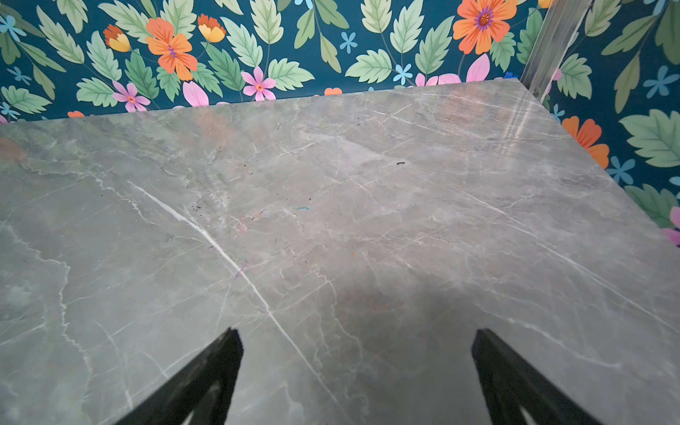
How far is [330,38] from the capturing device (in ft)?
1.228

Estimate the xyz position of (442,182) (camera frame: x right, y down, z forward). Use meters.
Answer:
(0.094, -0.022, 0.253)

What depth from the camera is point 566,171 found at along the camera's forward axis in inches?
9.74

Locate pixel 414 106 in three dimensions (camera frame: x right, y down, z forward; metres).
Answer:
(0.090, -0.138, 0.355)

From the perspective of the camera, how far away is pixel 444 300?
179 millimetres

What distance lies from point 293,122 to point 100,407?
0.323m

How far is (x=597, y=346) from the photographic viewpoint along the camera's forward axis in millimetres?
153

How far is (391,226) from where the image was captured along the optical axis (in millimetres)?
224

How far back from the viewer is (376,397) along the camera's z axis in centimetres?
14.6

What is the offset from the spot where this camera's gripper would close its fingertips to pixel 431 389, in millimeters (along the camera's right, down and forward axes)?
(48, 56, 53)

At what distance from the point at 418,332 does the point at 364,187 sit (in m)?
0.141

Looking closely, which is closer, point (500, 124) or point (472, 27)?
point (500, 124)

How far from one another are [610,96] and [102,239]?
1.975 ft

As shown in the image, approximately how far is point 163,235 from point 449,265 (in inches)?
10.87

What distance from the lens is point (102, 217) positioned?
0.265m

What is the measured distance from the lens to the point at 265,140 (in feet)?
1.098

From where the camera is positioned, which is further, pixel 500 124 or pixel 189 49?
pixel 189 49

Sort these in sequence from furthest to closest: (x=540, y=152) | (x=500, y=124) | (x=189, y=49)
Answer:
(x=189, y=49), (x=500, y=124), (x=540, y=152)

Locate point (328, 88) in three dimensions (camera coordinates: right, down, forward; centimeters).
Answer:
(-4.5, -19.5, 42.6)

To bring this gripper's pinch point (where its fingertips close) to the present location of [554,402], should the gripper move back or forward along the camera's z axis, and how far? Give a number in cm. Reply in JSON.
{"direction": "back", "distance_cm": 3.2}

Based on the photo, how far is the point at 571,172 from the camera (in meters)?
0.247

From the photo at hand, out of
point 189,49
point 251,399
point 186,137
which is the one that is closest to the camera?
point 251,399

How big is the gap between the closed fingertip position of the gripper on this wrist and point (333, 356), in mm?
83

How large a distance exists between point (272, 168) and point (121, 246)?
0.165 meters

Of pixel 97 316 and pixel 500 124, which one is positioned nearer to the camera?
pixel 97 316

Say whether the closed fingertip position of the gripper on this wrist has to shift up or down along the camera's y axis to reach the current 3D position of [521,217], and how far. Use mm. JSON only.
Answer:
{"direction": "up", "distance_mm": 40}

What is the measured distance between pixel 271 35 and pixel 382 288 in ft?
1.287
